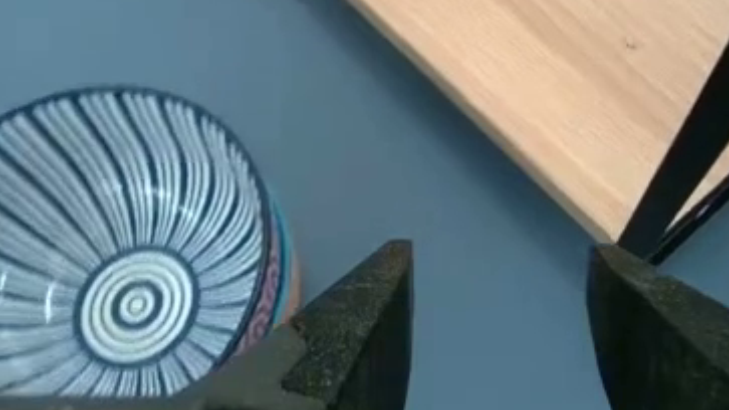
Query: Has the spot at (143, 338) got more than 530 mm of space between it and the camera?
Result: No.
Query: How far does the spot at (591, 396) lie from the point of view of this shot? (Unit: mm)
Result: 242
Query: What's the straight distance from the spot at (49, 258) over to the spot at (169, 17)? (Unit: mm)
Result: 168
Query: How far is the spot at (707, 388) from where the picture was taken? (Unit: mm)
Result: 64
Query: distance camera the spot at (169, 17)
(Unit: mm)
Result: 364
Query: How far from the camera would you say the spot at (527, 390) is? (Unit: mm)
Result: 248
Query: how far is the spot at (591, 396) from the spot at (707, 388) in real life
(Unit: mm)
Result: 193
